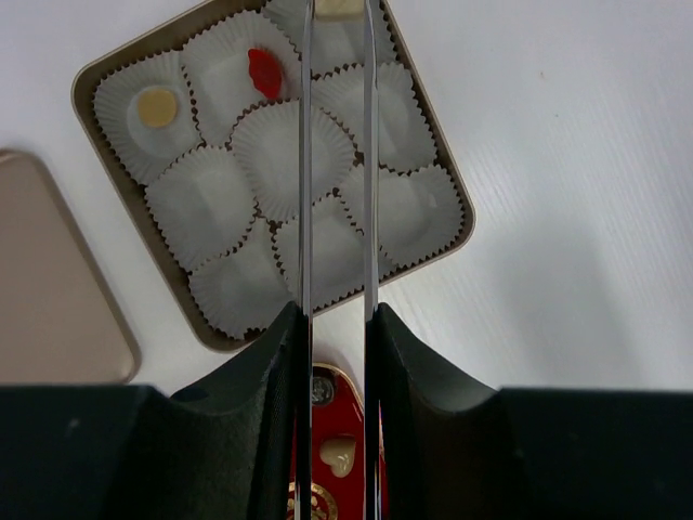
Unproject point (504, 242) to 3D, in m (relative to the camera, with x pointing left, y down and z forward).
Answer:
(-0.110, -0.014, 0.298)

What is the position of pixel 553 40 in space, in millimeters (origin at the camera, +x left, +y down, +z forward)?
(-136, -146, 277)

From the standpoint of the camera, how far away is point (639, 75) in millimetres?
280

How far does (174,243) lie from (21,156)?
0.131m

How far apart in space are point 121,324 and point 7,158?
13.8 centimetres

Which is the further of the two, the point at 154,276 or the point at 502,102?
the point at 154,276

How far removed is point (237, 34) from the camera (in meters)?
0.252

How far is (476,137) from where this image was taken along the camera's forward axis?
28.7 cm

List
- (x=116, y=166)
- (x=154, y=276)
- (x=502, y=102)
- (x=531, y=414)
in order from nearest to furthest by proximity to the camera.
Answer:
(x=531, y=414), (x=116, y=166), (x=502, y=102), (x=154, y=276)

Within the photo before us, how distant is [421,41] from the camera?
0.277 metres

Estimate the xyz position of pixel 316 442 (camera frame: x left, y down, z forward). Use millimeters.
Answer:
(23, 136, 320)

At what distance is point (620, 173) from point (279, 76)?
0.780 feet

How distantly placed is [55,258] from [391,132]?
0.831 ft

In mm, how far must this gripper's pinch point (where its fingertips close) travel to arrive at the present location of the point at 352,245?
136

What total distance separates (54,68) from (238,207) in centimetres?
16.2

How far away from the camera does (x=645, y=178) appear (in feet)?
0.953

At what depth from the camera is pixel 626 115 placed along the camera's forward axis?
0.931 ft

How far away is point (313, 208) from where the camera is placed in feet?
0.887

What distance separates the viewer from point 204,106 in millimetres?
257

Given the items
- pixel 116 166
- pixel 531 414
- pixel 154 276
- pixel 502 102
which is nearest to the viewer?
pixel 531 414

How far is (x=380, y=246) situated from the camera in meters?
0.275

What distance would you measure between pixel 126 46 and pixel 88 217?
0.128 meters

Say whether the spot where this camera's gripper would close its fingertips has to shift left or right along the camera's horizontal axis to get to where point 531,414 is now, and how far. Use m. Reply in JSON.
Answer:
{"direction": "right", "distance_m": 0.018}

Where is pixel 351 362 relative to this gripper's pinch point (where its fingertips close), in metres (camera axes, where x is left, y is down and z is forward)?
(-0.006, 0.055, 0.164)

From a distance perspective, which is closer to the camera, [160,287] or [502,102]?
[502,102]

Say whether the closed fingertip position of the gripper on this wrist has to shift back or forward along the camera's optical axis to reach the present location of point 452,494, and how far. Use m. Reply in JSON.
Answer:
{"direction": "back", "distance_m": 0.096}

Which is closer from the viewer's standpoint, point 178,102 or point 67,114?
point 178,102
